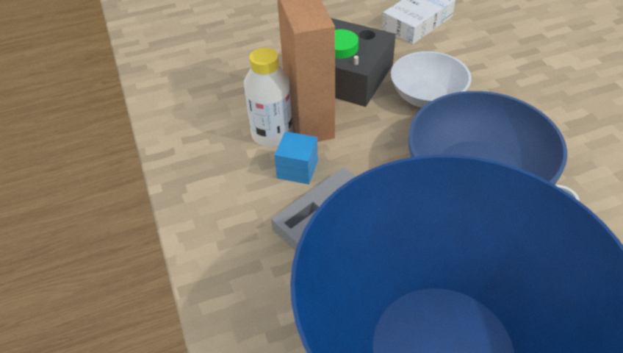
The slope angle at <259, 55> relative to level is 0 degrees.
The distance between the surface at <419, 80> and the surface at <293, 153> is 22.5 centimetres.
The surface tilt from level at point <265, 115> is 90 degrees.
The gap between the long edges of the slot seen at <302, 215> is 1.1 centimetres.
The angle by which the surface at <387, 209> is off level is 62 degrees.
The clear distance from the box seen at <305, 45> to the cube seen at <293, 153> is 1.8 centimetres.
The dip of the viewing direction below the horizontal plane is 48 degrees.
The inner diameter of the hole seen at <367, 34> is 2.1 centimetres.
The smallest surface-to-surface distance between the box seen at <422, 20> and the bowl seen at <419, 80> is 6.2 centimetres.
